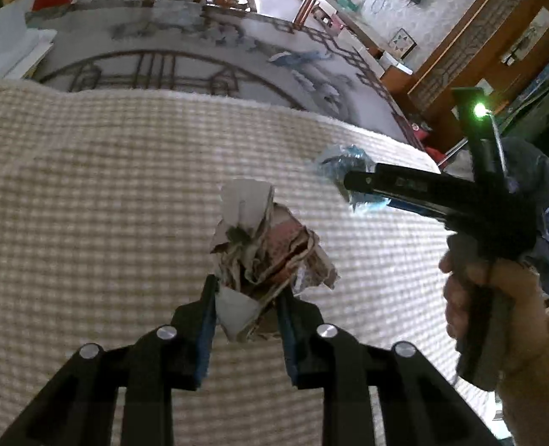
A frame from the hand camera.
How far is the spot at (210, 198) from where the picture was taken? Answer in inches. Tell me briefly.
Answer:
Approximately 7.9 inches.
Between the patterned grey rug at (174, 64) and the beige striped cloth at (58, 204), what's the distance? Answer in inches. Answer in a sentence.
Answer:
I get 8.6 inches.
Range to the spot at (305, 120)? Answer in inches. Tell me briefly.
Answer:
Around 11.5 inches.
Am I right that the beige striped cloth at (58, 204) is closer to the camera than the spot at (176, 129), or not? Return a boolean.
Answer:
True
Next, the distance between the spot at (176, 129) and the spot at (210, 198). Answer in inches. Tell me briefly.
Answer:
3.0 inches or so.
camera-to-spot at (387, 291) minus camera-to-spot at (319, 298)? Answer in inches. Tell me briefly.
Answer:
Close to 1.2 inches.
